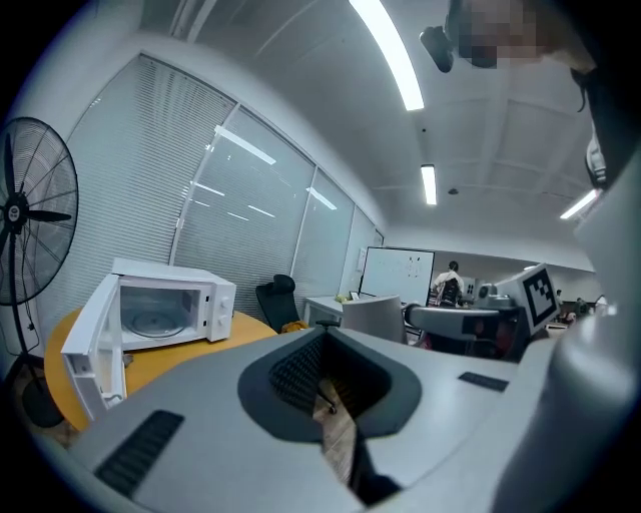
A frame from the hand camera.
please estimate depth for point (x=356, y=132)
2.25 meters.

Point (x=263, y=332) or point (x=290, y=133): which one is farther away from the camera?
Point (x=290, y=133).

What distance is point (x=350, y=151) from the camera at?
2.38 meters.

